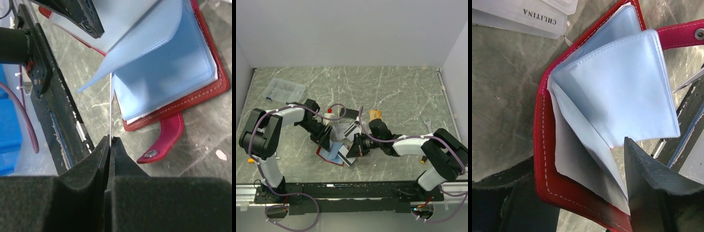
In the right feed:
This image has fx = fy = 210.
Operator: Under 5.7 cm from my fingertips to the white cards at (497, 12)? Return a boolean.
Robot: False
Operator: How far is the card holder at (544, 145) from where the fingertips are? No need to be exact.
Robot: About 0.06 m.
